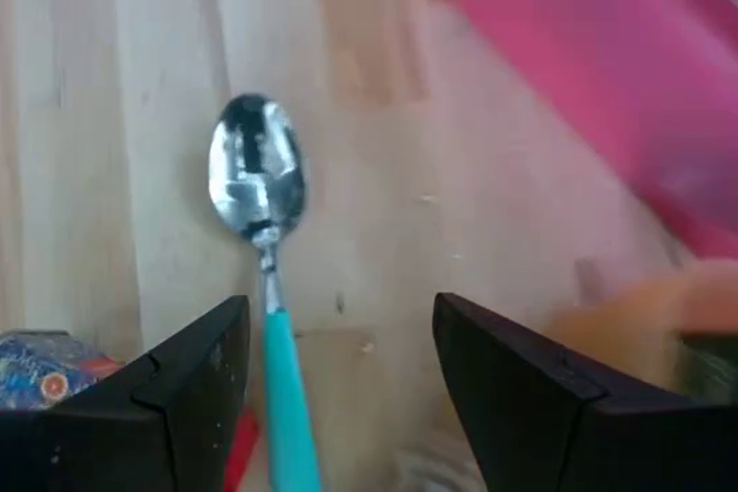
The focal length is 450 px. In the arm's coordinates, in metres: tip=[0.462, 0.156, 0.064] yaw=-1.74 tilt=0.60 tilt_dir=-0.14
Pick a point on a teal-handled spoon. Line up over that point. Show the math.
Teal-handled spoon: pixel (260, 156)
Spot straight below the gripper: (344, 334)
Error right in the image ≈ -0.031 m
Error up in the image ≈ 0.065 m
Image right, in the arm's axes = (cos(yaw), sin(yaw)) = (cos(-1.74), sin(-1.74)) = (-0.168, -0.986)
Image up, in the arm's axes = (-sin(yaw), cos(yaw)) = (0.986, -0.168)
Move = error right * image right + error up * image up = -0.031 * (-0.168, -0.986) + 0.065 * (0.986, -0.168) = (0.069, 0.020) m
Target = tip + move = (0.462, 0.156) + (0.069, 0.020) = (0.531, 0.176) m
Length of the move = sqrt(0.069^2 + 0.020^2) = 0.072 m
Lined up already (within 0.02 m)? 0.072 >= 0.02, so no
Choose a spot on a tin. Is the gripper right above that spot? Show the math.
Tin: pixel (25, 372)
Spot straight below the gripper: (344, 334)
Error right in the image ≈ -0.094 m
Error up in the image ≈ -0.013 m
Image right, in the arm's axes = (cos(yaw), sin(yaw)) = (cos(-1.74), sin(-1.74)) = (-0.168, -0.986)
Image up, in the arm's axes = (-sin(yaw), cos(yaw)) = (0.986, -0.168)
Move = error right * image right + error up * image up = -0.094 * (-0.168, -0.986) + (-0.013) * (0.986, -0.168) = (0.003, 0.095) m
Target = tip + move = (0.462, 0.156) + (0.003, 0.095) = (0.465, 0.251) m
Length of the move = sqrt(0.003^2 + 0.095^2) = 0.095 m
Lined up (within 0.02 m)? 0.095 >= 0.02, so no
